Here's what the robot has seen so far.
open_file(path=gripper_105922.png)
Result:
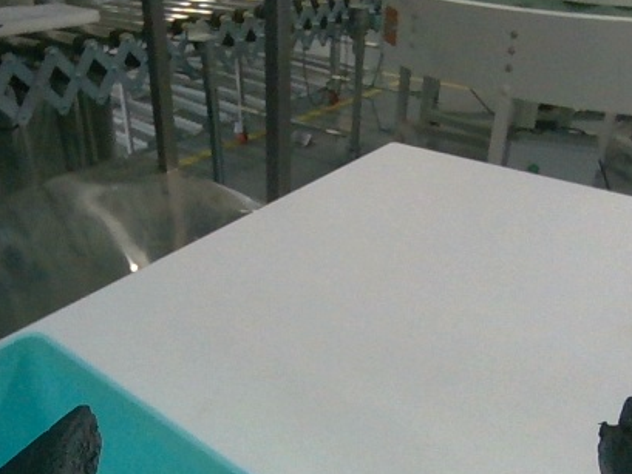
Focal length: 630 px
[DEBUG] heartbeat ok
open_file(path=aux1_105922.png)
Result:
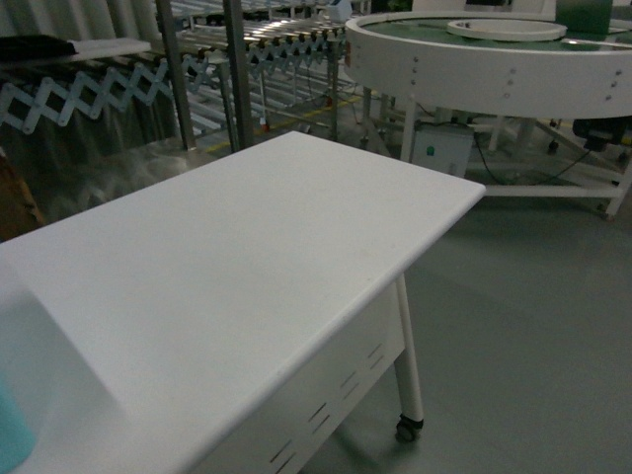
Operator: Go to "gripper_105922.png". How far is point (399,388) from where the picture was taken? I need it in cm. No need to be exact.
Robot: 49
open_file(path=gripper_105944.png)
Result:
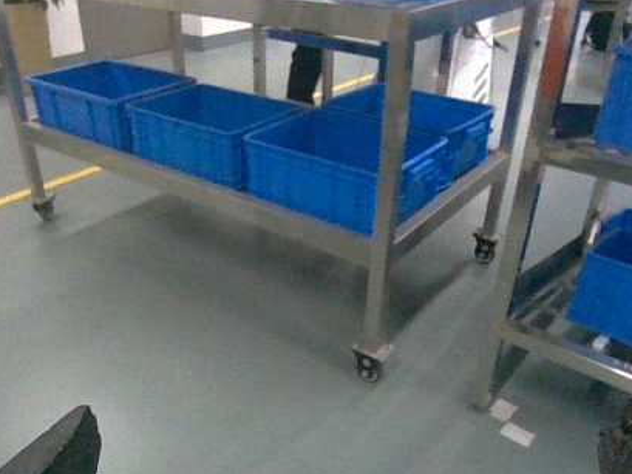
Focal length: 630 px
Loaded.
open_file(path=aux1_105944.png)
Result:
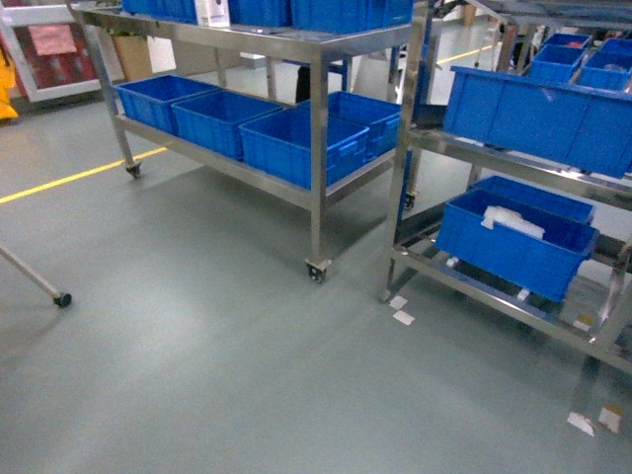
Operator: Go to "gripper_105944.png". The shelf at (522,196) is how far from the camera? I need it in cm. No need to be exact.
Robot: 124
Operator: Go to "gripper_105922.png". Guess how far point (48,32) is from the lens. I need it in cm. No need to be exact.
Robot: 167
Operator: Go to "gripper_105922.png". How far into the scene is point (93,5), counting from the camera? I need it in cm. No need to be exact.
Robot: 222
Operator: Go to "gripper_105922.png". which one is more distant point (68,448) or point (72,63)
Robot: point (72,63)
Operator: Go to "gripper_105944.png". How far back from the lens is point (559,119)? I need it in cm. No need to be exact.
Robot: 124
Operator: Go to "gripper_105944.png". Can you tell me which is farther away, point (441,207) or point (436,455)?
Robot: point (441,207)
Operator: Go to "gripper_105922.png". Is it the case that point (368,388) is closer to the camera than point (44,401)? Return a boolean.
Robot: false
